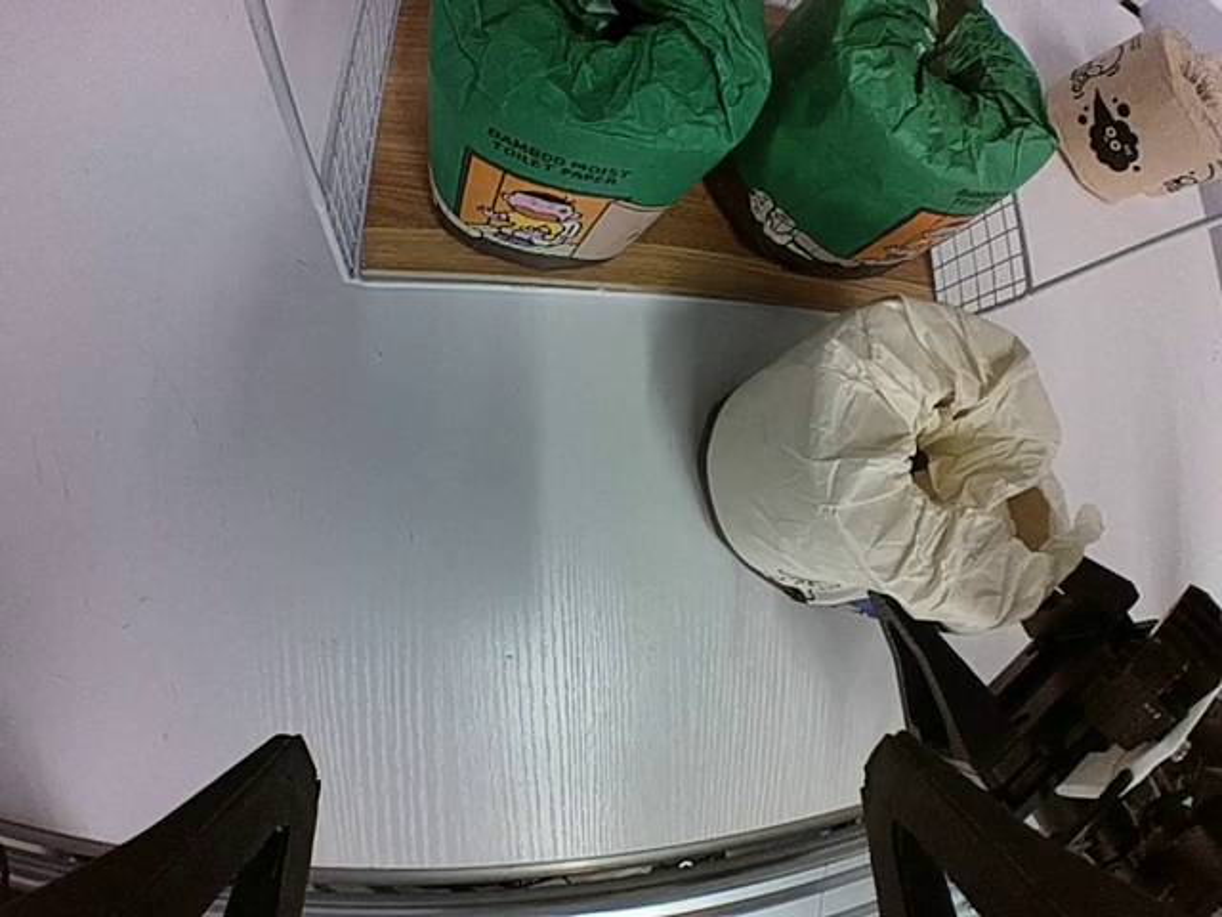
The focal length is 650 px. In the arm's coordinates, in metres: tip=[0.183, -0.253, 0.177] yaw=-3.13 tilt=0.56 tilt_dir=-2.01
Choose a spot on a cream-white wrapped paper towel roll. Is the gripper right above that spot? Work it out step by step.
Cream-white wrapped paper towel roll: pixel (869, 469)
Where the gripper would land: (479, 599)
Error right in the picture ~ 0.103 m
Error up in the picture ~ 0.052 m
Picture right, in the arm's axes = (cos(yaw), sin(yaw)) = (cos(-3.13), sin(-3.13)) = (-1.000, -0.012)
Picture up, in the arm's axes = (-sin(yaw), cos(yaw)) = (0.012, -1.000)
Move = error right * picture right + error up * picture up = 0.103 * (-1.000, -0.012) + 0.052 * (0.012, -1.000) = (-0.102, -0.053) m
New position = tip + move = (0.183, -0.253) + (-0.102, -0.053) = (0.081, -0.306) m
Length of the move = sqrt((-0.102)**2 + (-0.053)**2) = 0.115 m
Lined up (within 0.02 m)? 0.115 >= 0.02, so no
